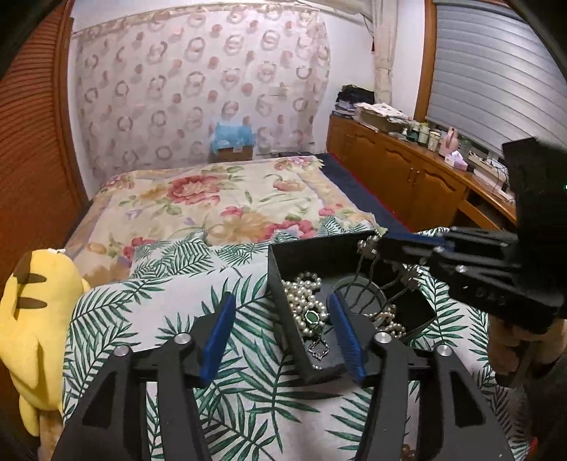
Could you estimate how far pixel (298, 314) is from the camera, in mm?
Roughly 203 mm.
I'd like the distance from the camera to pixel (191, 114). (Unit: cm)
Close to 148.9 cm.
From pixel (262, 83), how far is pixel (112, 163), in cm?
150.9 cm or so.
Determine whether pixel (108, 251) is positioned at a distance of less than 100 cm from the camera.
yes
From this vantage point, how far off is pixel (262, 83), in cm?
Roughly 152.5 cm.
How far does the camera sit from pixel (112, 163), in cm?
141.5 cm or so.
